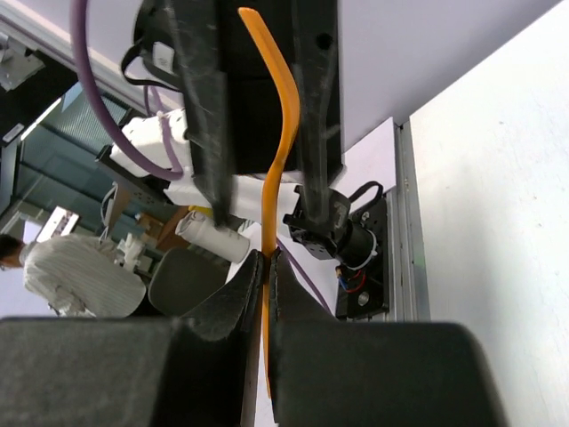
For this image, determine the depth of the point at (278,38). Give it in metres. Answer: around 0.157 m
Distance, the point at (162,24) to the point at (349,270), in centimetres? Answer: around 40.4 cm
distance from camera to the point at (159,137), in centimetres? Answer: around 38.9 cm
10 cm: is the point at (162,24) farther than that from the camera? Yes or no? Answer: yes
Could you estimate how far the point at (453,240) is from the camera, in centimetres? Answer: around 42.4 cm
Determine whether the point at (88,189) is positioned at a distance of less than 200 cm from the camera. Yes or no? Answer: no
